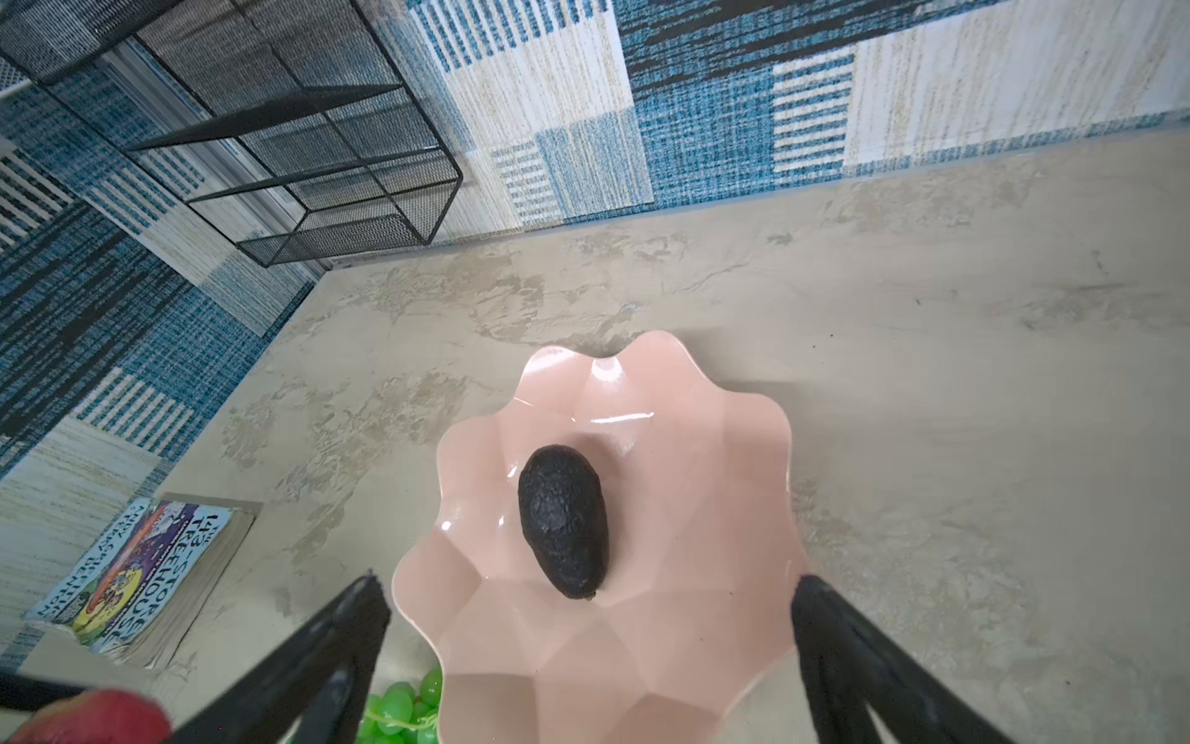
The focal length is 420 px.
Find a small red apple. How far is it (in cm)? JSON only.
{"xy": [101, 717], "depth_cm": 17.0}
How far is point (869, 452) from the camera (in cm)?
27.6
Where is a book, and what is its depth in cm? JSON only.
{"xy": [130, 597], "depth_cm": 39.3}
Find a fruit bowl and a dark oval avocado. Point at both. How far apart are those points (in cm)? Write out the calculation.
Fruit bowl: pixel (634, 664), depth ≈ 23.1 cm
Dark oval avocado: pixel (564, 513), depth ≈ 25.9 cm
Offset in the image plane ≈ 8.0 cm
Depth offset = 25.9 − 23.1 = 2.8 cm
Straight-line distance = √(offset in the image plane² + depth offset²) = √(8.0² + 2.8²) = 8.5 cm
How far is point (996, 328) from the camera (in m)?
0.29
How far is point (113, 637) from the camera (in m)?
0.36
